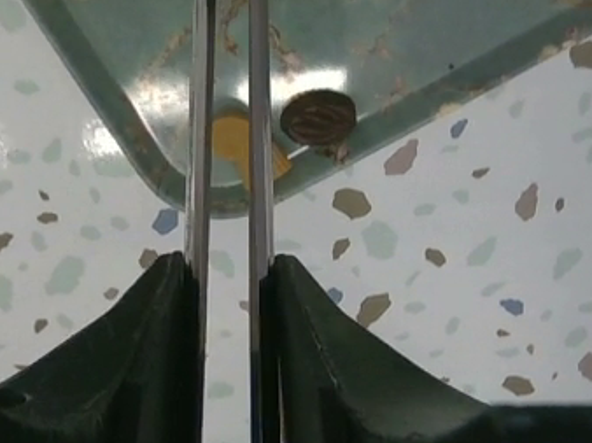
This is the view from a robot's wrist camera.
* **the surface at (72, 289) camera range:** 362 mm
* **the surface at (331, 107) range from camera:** 322 mm
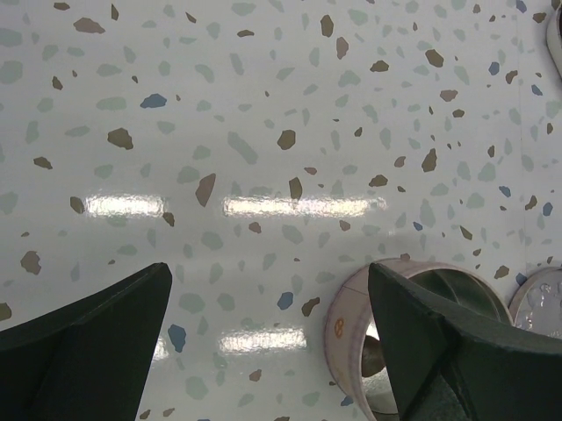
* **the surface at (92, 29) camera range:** 258 mm
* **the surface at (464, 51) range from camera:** 339 mm
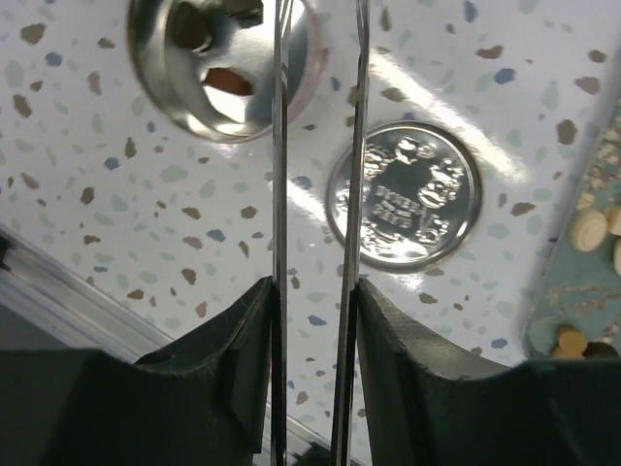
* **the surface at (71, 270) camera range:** 411 mm
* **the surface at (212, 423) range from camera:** 63 mm
